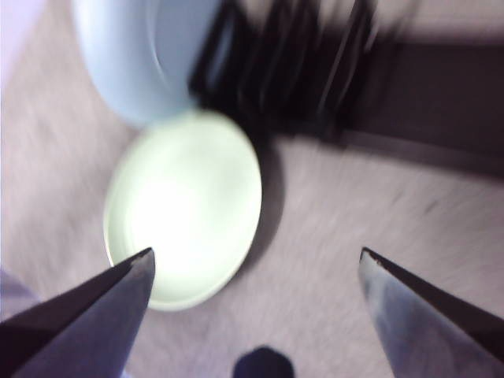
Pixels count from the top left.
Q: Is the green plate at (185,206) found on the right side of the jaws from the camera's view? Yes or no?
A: No
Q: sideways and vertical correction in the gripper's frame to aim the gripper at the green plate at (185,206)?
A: 7.9 centimeters left; 8.7 centimeters down
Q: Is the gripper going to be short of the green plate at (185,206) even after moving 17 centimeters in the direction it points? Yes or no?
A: Yes
